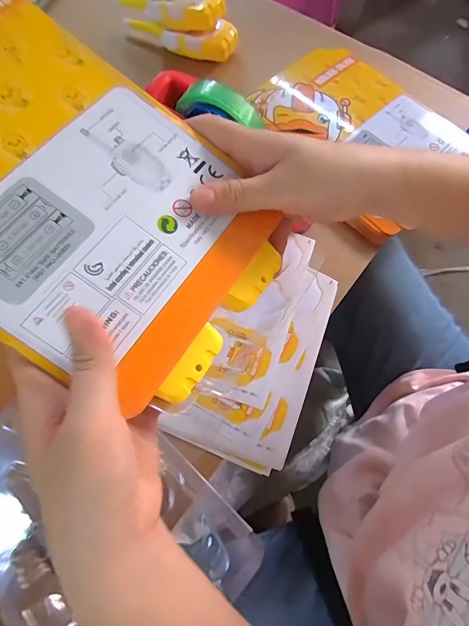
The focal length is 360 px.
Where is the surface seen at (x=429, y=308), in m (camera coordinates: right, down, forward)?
(0.239, -0.005, 0.437)

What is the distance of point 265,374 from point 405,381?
18.3 centimetres

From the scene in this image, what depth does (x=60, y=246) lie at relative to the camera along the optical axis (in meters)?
0.201

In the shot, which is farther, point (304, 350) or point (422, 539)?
point (304, 350)

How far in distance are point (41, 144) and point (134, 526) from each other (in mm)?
208

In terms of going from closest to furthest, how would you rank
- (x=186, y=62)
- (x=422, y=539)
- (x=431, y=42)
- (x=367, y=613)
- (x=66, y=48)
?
(x=422, y=539) < (x=66, y=48) < (x=367, y=613) < (x=186, y=62) < (x=431, y=42)

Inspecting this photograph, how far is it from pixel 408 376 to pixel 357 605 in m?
0.235

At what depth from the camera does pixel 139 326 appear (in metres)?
0.201

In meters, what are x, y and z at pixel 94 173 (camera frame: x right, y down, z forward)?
(-0.082, -0.082, 0.214)

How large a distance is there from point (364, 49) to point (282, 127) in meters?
0.208

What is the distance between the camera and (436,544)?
187mm

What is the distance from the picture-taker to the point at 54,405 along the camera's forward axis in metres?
0.177

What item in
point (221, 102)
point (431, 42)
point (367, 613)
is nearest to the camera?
point (367, 613)

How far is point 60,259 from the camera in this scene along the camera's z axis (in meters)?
0.199

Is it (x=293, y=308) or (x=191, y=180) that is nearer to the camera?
(x=191, y=180)

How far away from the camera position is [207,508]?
0.489 meters

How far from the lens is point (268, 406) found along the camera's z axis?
360 millimetres

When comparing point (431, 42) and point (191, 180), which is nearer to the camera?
point (191, 180)

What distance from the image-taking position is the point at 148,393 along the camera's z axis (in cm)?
19.6

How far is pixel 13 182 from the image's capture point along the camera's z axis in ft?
0.662

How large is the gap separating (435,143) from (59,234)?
0.442 m

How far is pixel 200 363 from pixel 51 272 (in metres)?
0.095

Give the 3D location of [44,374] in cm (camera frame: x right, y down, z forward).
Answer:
(-9.4, 3.0, 18.7)
